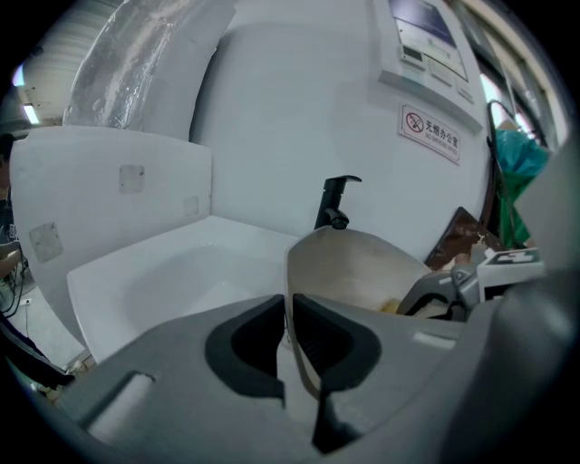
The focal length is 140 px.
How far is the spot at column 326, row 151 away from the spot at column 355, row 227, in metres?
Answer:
I'd say 0.229 m.
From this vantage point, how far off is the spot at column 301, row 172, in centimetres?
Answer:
That's 36.4 cm.
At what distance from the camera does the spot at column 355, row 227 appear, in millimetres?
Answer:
Its depth is about 373 mm.
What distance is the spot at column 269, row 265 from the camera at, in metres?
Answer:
Approximately 0.280 m.
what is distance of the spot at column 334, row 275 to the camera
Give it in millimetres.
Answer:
I'd estimate 247 mm.
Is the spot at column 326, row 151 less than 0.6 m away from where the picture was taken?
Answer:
Yes.
